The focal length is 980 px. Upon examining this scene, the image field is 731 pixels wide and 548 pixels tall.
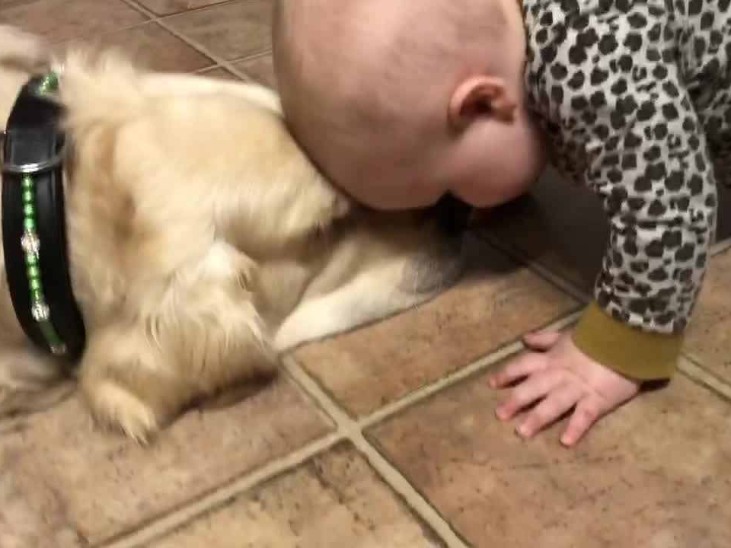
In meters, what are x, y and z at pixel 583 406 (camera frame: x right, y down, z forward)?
(0.20, 0.12, 0.90)

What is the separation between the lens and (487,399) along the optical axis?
0.94m

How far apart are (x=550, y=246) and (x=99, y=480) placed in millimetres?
570

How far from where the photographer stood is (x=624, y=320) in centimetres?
90

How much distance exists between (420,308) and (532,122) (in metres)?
0.24

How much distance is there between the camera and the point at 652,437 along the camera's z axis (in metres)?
0.88

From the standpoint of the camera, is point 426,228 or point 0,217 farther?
point 426,228

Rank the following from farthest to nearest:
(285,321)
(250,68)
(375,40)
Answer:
(250,68) → (285,321) → (375,40)

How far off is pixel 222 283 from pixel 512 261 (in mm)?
391

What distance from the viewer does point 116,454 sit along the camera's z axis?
0.91 meters

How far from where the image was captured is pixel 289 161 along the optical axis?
2.90 feet

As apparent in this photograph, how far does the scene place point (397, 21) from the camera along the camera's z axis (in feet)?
2.71

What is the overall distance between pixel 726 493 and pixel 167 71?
109 cm

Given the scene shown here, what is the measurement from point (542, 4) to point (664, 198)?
21cm

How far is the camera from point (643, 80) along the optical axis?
0.85 metres

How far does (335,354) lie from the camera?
3.31ft

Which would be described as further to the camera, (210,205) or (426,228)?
(426,228)

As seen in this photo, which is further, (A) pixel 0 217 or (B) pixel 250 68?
(B) pixel 250 68

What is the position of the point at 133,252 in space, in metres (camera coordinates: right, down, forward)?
(-0.20, -0.02, 0.85)

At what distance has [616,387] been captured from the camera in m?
0.91

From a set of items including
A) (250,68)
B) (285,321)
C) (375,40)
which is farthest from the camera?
(250,68)

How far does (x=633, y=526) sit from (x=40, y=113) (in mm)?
624

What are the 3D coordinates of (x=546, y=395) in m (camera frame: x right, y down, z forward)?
(0.17, 0.11, 0.92)
